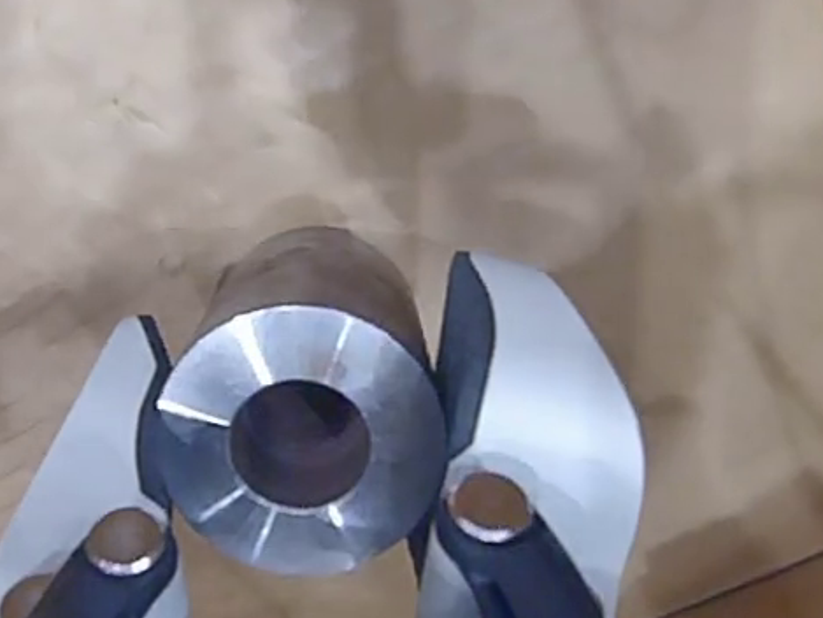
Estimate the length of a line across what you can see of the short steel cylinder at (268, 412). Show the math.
Real span ~ 3.4 cm
Edge pixels: (162, 439), (426, 373)
Apparent span = sqrt((426 - 162)**2 + (439 - 373)**2) = 272 px
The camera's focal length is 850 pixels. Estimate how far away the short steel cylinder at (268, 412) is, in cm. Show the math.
Distance from the camera = focal length * real span / apparent span = 850 * 3.4 / 272 = 10.6 cm
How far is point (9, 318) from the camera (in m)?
0.165
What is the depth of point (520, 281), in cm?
11.1
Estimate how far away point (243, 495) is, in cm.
10.8
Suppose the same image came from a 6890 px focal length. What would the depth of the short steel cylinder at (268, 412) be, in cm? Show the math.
Distance from the camera = focal length * real span / apparent span = 6890 * 3.4 / 272 = 86.1 cm
